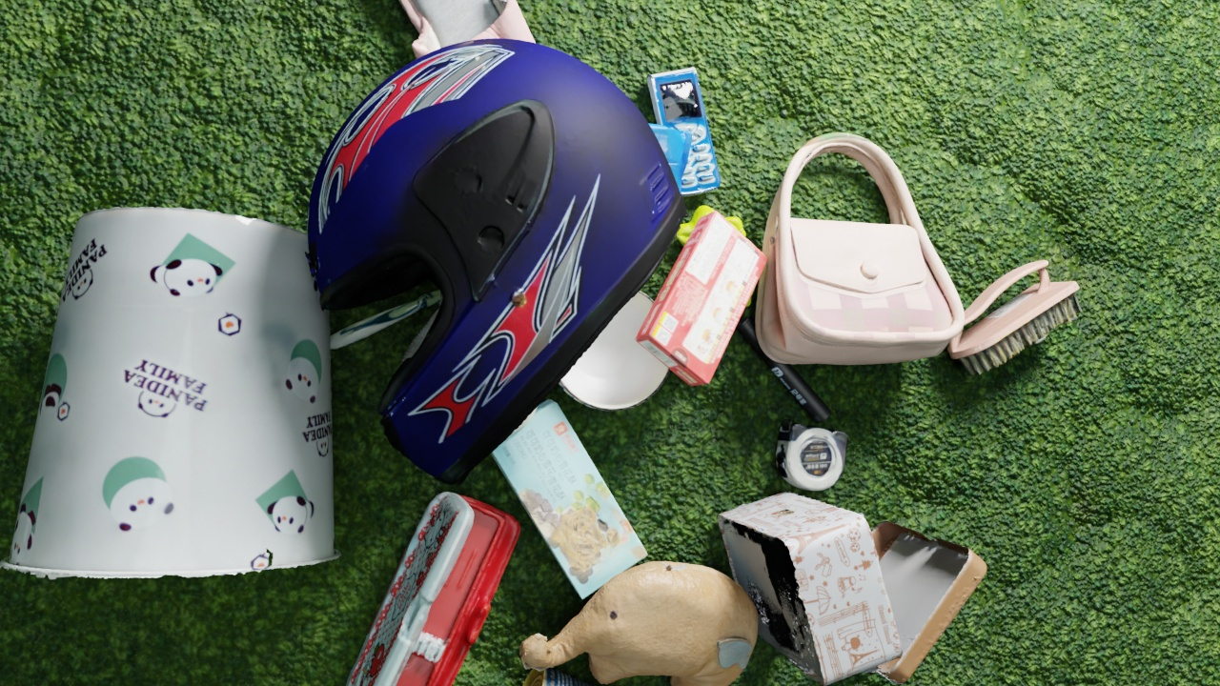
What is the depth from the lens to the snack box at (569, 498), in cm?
81.4
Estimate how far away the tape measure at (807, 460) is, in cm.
87.8
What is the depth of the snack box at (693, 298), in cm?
80.9
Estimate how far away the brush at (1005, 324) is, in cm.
91.4
